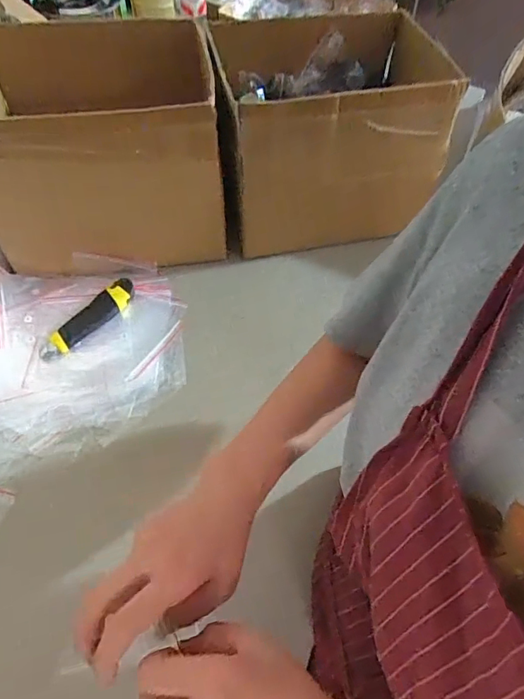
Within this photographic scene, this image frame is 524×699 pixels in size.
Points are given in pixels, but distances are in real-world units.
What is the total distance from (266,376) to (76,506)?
273mm

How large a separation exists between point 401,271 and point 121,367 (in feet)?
1.33

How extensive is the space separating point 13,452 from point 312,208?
527 millimetres

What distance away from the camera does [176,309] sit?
702mm

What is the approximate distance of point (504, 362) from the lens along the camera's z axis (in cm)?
22.9

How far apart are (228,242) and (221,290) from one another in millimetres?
80

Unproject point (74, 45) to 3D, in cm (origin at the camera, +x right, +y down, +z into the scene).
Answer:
(-27.6, -45.0, 73.1)

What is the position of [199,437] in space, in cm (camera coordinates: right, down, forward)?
(-7.6, 10.8, 59.8)

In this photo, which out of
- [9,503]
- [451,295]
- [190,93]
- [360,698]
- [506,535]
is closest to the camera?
[506,535]

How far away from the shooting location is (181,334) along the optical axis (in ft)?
2.21

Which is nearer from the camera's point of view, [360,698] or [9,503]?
[360,698]

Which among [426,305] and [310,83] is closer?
[426,305]

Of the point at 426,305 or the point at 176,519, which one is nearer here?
the point at 426,305

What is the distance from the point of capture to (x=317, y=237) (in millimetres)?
778

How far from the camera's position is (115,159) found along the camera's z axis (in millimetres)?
606

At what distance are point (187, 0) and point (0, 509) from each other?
1001mm

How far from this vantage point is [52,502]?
0.56 m

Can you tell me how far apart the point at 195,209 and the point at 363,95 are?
0.27m

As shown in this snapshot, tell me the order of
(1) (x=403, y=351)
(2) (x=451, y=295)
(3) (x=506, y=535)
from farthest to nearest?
(1) (x=403, y=351), (2) (x=451, y=295), (3) (x=506, y=535)

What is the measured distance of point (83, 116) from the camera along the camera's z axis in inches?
21.57

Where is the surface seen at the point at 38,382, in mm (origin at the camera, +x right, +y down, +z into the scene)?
(-284, 41, 627)

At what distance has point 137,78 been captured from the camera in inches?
32.63

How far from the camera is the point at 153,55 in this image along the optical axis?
782 mm
